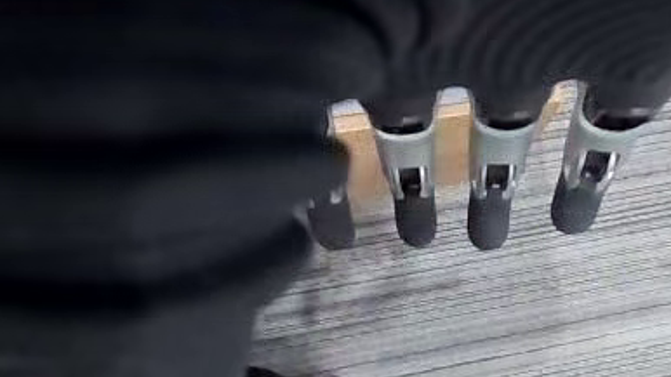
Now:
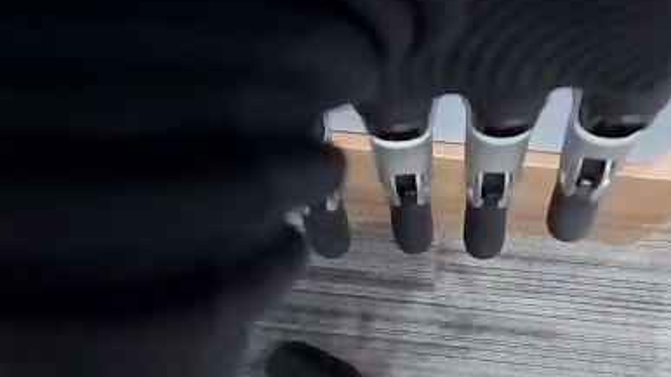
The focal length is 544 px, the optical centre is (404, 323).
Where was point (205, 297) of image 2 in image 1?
on the gripper
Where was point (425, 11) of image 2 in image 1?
on the gripper
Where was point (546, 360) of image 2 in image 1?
[458, 308]
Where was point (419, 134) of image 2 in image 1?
on the gripper
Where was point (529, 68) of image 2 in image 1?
on the gripper
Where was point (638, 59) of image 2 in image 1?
on the gripper
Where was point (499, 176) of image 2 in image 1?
on the gripper
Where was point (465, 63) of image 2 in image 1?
on the gripper
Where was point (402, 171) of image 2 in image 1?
on the gripper
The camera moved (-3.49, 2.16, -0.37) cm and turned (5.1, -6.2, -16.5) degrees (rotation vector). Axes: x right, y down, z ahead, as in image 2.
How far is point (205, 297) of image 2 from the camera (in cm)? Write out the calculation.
In image 1: it moves with the camera, so can't triangulate
Estimated depth ~ 6.7 cm
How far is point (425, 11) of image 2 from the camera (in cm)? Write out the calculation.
In image 1: it moves with the camera, so can't triangulate
Estimated depth ~ 6.8 cm
